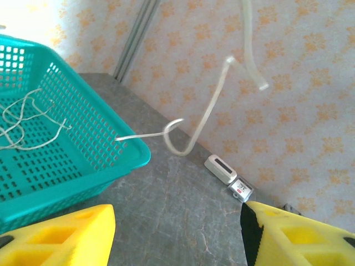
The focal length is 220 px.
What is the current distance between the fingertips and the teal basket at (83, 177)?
16.9 centimetres

